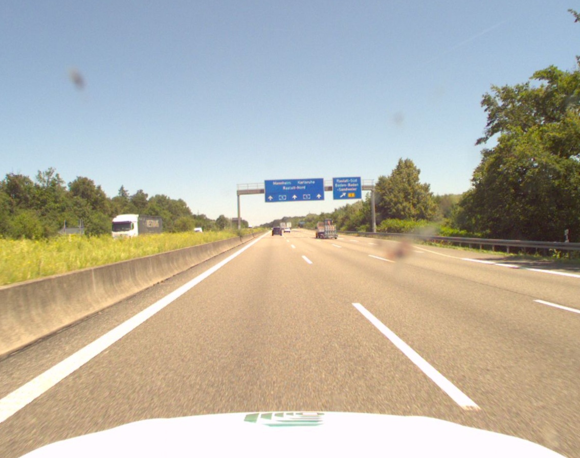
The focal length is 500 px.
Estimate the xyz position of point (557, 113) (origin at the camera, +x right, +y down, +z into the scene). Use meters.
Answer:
(20.78, -8.86, 39.17)

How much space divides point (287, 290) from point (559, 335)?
21.6 ft

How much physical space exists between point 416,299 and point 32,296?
23.8ft

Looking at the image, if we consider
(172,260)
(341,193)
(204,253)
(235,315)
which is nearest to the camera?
(235,315)

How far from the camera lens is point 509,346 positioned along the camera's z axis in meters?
6.26

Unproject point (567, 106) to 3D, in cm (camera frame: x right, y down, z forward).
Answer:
(1959, -855, 3555)

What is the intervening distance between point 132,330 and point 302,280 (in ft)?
24.1

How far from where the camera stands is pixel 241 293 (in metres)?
11.9

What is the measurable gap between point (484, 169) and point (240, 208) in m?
44.1

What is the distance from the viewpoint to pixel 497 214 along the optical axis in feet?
121

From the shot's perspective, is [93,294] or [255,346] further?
[93,294]

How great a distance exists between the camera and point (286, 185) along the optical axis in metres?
76.7

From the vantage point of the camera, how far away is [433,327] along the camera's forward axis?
751 cm

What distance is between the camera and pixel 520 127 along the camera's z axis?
134ft

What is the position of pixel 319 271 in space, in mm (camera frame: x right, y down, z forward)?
(1041, 1493, 17624)

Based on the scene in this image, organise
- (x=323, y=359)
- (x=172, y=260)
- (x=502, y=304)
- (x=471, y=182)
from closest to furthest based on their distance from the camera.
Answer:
(x=323, y=359) < (x=502, y=304) < (x=172, y=260) < (x=471, y=182)

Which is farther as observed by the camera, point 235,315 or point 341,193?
point 341,193

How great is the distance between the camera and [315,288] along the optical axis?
12573 millimetres

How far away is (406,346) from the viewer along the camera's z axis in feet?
21.9

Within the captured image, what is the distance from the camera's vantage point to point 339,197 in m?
76.9

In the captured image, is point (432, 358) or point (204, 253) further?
point (204, 253)

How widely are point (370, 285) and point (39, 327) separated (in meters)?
8.37

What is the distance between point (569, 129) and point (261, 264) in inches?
937
